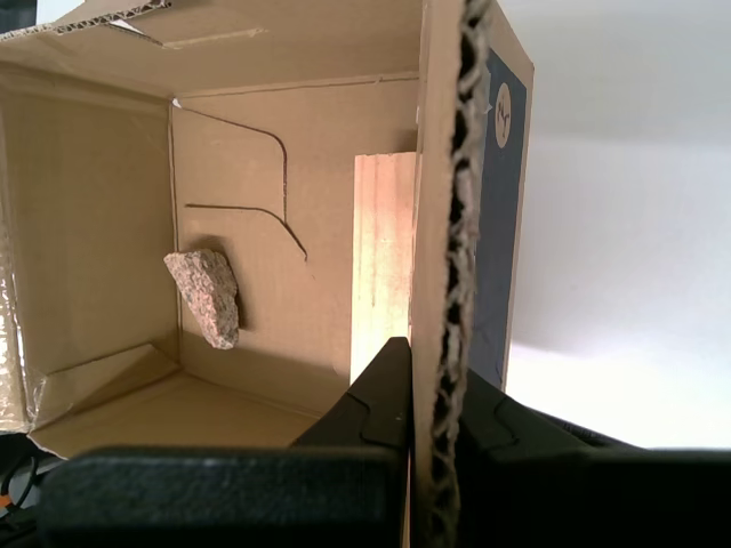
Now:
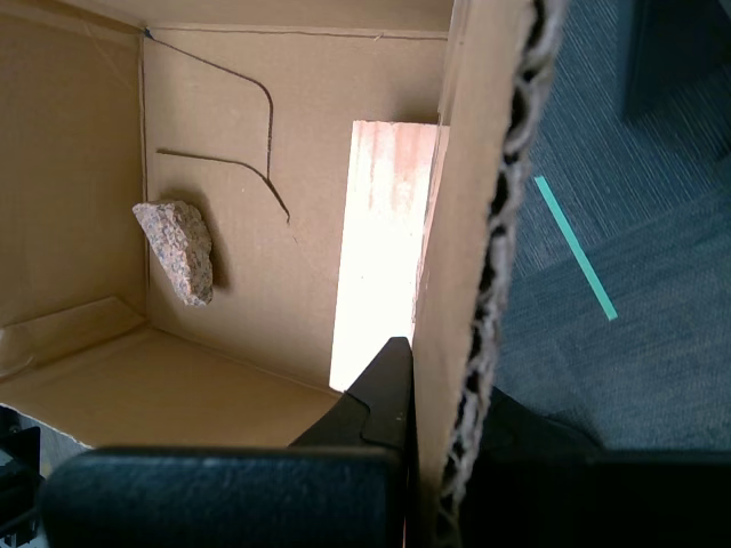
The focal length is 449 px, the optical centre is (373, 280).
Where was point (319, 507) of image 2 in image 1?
on the gripper
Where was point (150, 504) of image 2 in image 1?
on the gripper
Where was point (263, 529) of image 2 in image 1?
on the gripper
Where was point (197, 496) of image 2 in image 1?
on the gripper
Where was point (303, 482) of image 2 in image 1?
on the gripper
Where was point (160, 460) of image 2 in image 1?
on the gripper
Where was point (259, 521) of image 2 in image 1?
on the gripper
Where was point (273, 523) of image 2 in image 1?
on the gripper
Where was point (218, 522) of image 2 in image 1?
on the gripper
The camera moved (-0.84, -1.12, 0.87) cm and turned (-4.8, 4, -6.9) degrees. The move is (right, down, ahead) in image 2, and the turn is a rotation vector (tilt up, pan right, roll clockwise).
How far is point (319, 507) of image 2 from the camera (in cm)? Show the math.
In image 1: it moves with the camera, so can't triangulate
Depth ≈ 3.6 cm
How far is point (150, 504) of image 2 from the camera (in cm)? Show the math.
In image 1: it moves with the camera, so can't triangulate
Depth ≈ 3.6 cm
